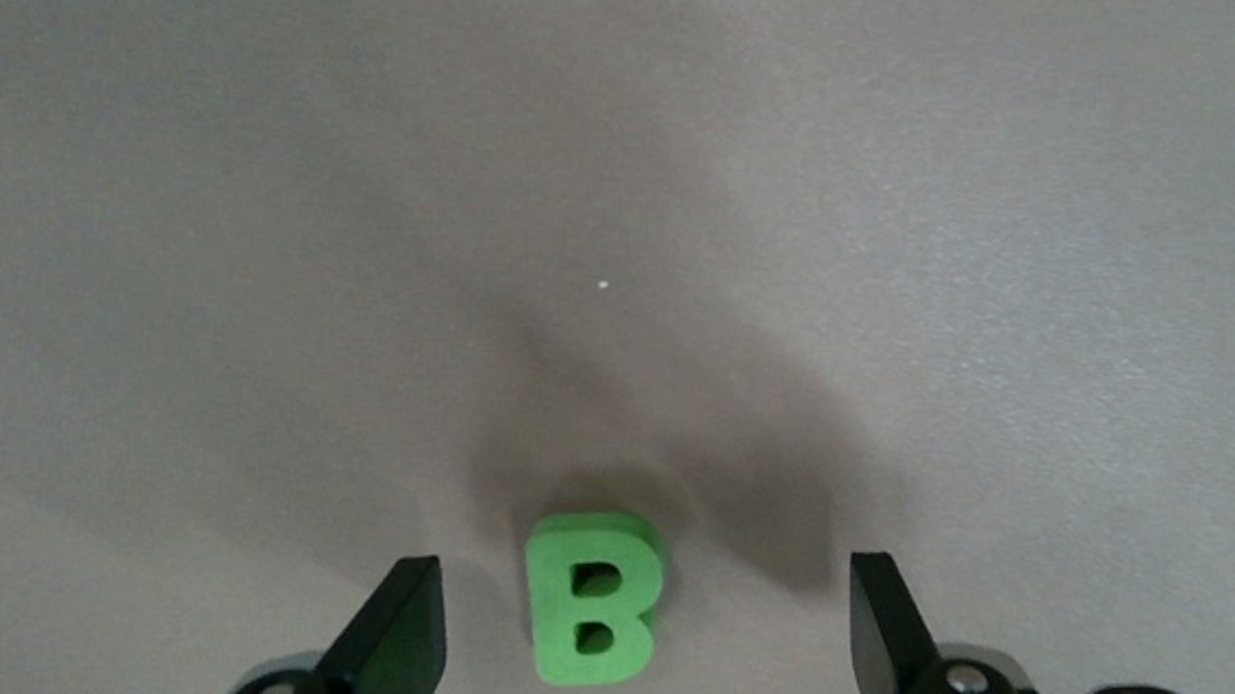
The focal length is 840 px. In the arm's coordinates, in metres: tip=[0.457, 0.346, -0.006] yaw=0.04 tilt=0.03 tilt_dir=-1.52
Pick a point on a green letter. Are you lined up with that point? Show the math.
Green letter: pixel (592, 564)
Going straight down, the gripper lands at: (645, 581)
Offset right in the image ≈ -0.010 m
Offset up in the image ≈ 0.004 m
Image right, in the arm's axes = (cos(yaw), sin(yaw)) = (cos(0.04), sin(0.04)) = (0.999, 0.040)
Image up, in the arm's axes = (-sin(yaw), cos(yaw)) = (-0.040, 0.999)
Move = offset right × image right + offset up × image up = -0.010 × (0.999, 0.040) + 0.004 × (-0.040, 0.999) = (-0.010, 0.004) m
Goal = tip + move = (0.457, 0.346) + (-0.010, 0.004) = (0.447, 0.350) m
Distance to move = √((-0.010)² + 0.004²) = 0.011 m
Lined up (within 0.02 m)? 0.011 < 0.02, so yes
